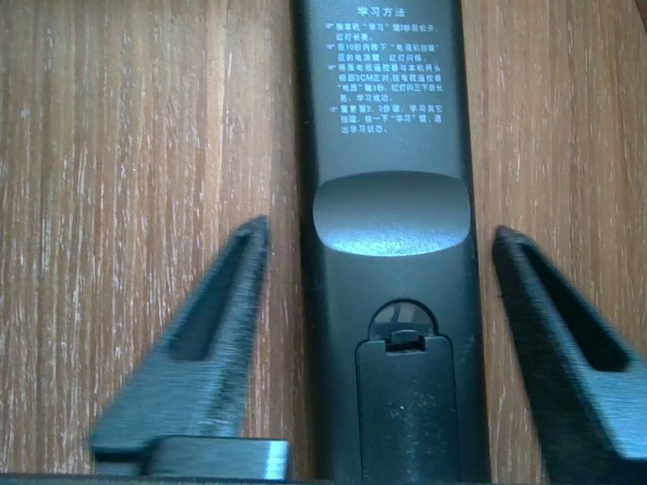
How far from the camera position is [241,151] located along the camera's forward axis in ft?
0.431

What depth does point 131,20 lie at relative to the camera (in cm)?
13.2

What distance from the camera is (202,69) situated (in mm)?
133

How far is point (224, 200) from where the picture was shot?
0.129 meters

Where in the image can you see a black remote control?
[390, 269]
